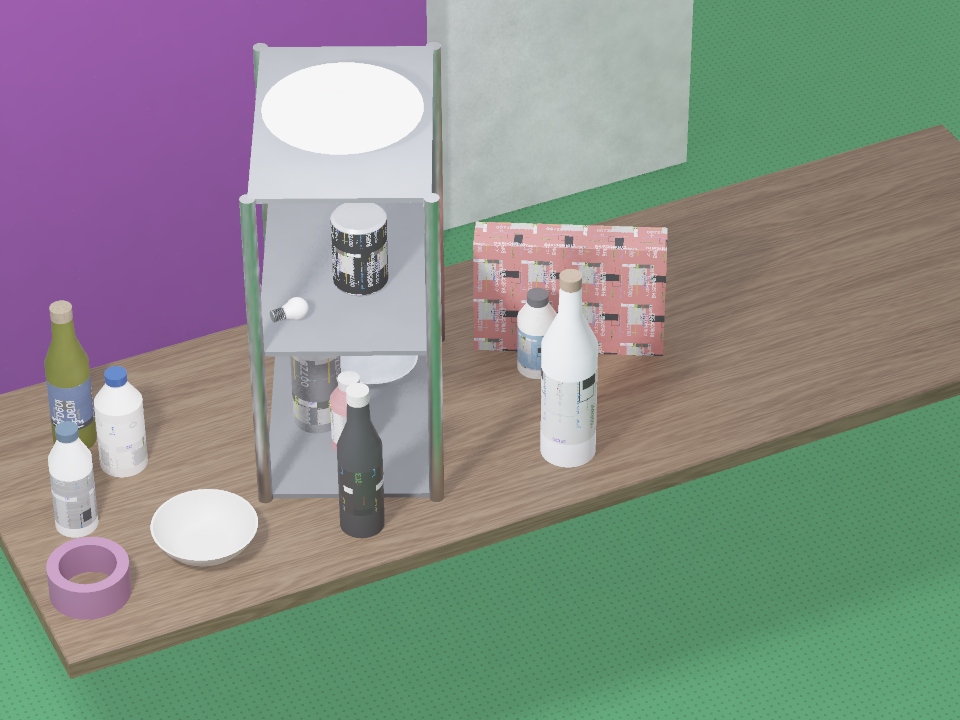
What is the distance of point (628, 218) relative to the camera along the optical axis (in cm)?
490.5

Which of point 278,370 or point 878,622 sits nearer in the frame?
point 278,370

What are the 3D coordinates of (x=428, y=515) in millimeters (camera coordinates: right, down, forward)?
(-69, 209, 4384)

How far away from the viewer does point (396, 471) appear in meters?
4.443

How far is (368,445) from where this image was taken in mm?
4259

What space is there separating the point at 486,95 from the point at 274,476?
1.558 metres

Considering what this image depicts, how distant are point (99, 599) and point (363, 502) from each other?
37.2 centimetres

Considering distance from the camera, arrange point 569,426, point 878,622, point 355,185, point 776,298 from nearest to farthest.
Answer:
point 355,185 < point 569,426 < point 776,298 < point 878,622

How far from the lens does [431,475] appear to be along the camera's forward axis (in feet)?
14.362

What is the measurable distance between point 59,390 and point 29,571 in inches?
10.50

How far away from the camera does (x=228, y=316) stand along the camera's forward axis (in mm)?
5714

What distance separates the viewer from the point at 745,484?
213.53 inches

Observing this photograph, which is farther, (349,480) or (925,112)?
(925,112)

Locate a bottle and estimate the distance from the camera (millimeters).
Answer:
(69, 376), 4404 millimeters

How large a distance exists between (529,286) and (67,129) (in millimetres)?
1091

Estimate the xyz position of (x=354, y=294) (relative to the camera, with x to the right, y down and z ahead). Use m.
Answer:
(-0.167, -0.087, 4.338)

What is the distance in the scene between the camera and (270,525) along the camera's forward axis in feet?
14.336

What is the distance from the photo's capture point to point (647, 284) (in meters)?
4.567
